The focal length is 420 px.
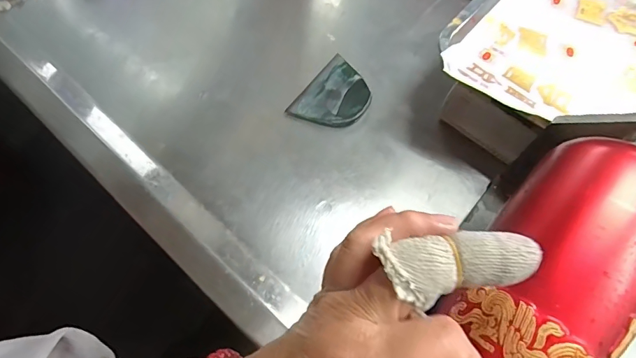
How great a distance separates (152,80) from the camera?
2.176ft

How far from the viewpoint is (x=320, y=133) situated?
0.382 m

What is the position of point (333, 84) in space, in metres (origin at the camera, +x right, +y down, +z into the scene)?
(0.014, -0.090, 0.402)

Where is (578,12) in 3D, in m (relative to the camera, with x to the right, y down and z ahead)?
(0.251, -0.160, 0.407)

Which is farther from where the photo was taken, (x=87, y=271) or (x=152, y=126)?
(x=87, y=271)

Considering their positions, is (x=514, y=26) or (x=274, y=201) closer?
(x=274, y=201)

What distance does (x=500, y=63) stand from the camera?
0.369 m

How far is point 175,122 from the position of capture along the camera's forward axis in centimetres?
72.1

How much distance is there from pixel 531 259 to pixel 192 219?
0.246m

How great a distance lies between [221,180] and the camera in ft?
1.165

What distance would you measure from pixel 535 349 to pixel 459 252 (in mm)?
66

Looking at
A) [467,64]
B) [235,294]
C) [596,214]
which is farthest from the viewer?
[467,64]

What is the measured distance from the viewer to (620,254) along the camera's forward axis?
0.212 metres

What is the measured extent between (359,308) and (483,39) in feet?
0.988

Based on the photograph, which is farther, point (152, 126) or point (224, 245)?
point (152, 126)

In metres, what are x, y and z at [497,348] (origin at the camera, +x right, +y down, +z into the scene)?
(0.083, 0.078, 0.195)

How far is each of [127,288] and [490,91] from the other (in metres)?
0.971

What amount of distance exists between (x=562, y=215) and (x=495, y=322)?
2.91 inches

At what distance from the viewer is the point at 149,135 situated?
0.709m

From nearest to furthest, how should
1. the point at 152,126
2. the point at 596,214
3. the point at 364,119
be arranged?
the point at 596,214 → the point at 364,119 → the point at 152,126

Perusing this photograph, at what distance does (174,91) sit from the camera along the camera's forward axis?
27.58 inches

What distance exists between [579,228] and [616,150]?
0.171 feet

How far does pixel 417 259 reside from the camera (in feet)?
0.548
